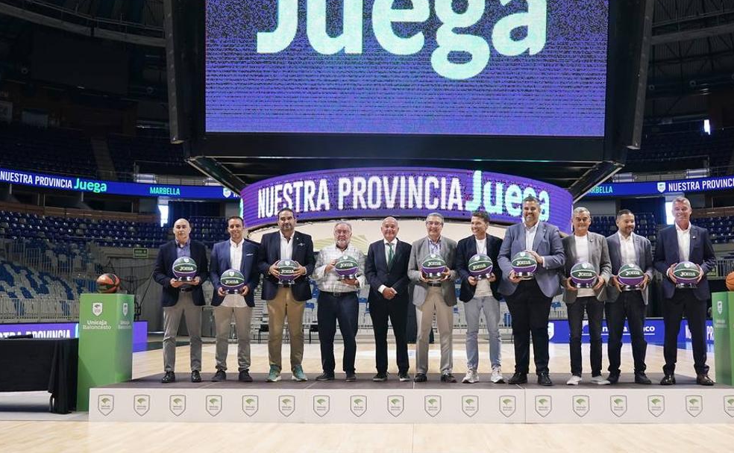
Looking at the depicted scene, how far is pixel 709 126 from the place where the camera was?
1449 inches

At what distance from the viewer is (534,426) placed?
7056mm

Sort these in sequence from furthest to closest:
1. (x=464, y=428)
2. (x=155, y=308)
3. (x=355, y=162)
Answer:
(x=155, y=308) → (x=355, y=162) → (x=464, y=428)

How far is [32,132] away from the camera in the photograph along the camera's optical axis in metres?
34.9

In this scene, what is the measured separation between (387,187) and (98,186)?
2333cm

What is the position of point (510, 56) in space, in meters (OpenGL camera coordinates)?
(2.31, 2.73, -12.09)

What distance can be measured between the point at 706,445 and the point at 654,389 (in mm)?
1377

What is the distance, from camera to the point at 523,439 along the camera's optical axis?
6321 mm

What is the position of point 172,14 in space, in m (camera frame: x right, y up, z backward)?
(-3.19, 3.48, -12.63)

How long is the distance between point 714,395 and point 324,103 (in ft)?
24.9

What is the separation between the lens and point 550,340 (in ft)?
72.3

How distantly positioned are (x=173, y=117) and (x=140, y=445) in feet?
25.4

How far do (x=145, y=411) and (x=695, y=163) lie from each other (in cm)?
3333

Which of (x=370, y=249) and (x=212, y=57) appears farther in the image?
(x=212, y=57)

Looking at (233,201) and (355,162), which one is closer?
(355,162)

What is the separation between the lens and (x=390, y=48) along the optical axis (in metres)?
12.2

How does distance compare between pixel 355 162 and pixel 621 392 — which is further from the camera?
pixel 355 162

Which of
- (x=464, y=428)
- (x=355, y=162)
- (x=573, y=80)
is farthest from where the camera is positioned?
(x=355, y=162)

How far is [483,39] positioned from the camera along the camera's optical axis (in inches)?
477

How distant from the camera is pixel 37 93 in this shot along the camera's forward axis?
3644 centimetres

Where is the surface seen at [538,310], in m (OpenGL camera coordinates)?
(1.74, -0.85, -7.65)

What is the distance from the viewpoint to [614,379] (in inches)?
302

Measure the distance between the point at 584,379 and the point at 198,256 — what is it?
441 centimetres
